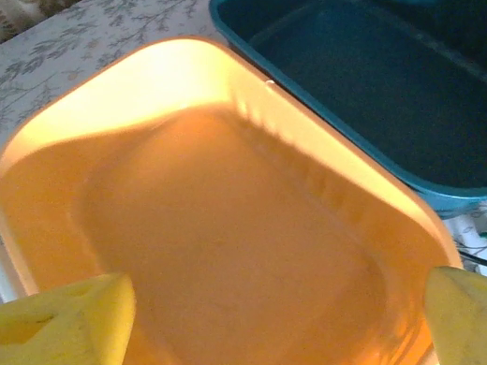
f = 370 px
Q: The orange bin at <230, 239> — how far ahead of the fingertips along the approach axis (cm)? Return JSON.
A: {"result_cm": 11.9}
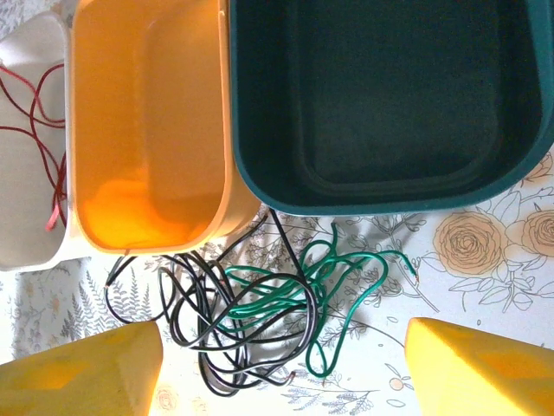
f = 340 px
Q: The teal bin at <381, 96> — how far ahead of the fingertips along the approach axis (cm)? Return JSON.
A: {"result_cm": 17.0}
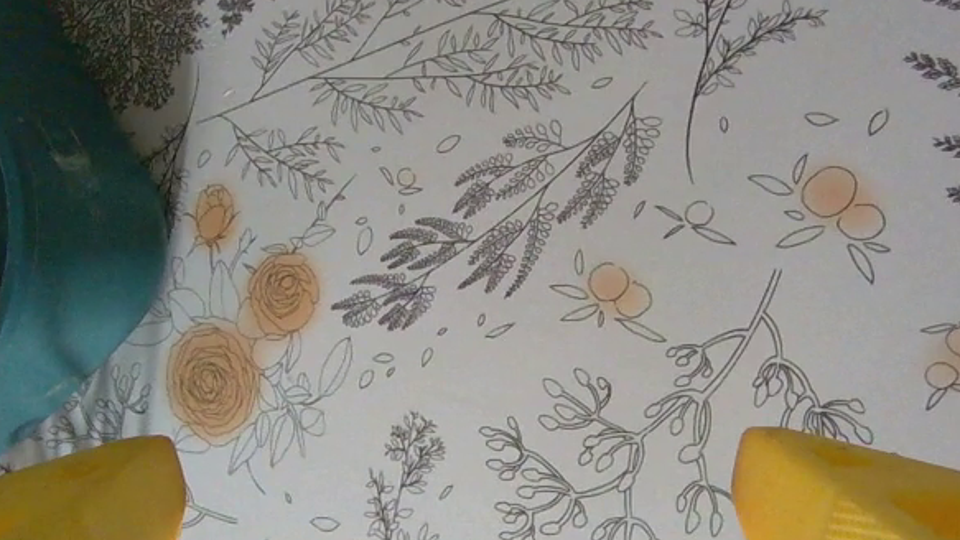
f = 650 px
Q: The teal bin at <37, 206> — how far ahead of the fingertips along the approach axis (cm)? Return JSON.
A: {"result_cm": 8.3}
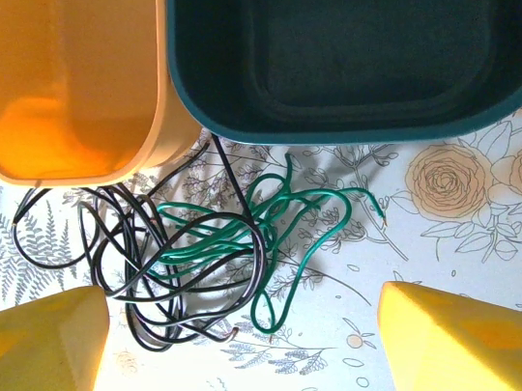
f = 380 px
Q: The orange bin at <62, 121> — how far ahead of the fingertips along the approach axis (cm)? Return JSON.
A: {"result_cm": 22.1}
